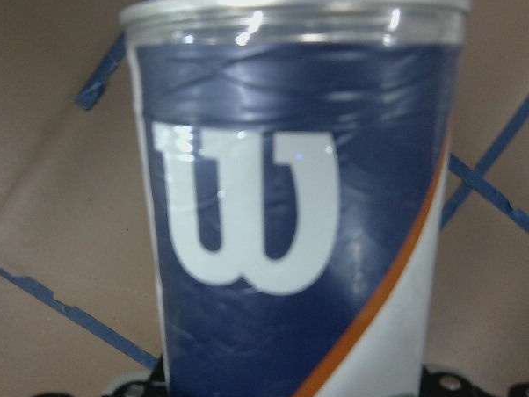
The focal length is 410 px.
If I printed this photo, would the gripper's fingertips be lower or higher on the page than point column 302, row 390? higher
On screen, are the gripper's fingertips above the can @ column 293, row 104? no
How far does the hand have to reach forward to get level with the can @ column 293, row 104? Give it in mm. 7 millimeters
